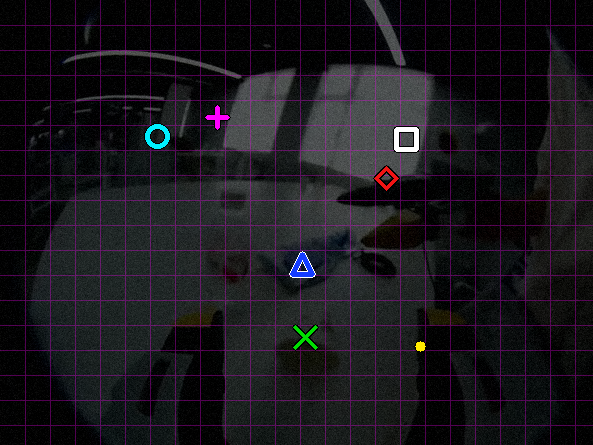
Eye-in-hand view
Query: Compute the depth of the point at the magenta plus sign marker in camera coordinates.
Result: roughly 3.9 m
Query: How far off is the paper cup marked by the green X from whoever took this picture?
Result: roughly 0.2 m
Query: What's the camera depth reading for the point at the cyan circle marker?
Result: roughly 3.5 m
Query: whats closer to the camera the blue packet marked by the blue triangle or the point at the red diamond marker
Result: the blue packet marked by the blue triangle
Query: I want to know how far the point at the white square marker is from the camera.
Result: roughly 2.1 m
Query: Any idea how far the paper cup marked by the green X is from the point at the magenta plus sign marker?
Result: roughly 5.3 m
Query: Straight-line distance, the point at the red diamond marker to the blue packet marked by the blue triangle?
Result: roughly 2.3 m
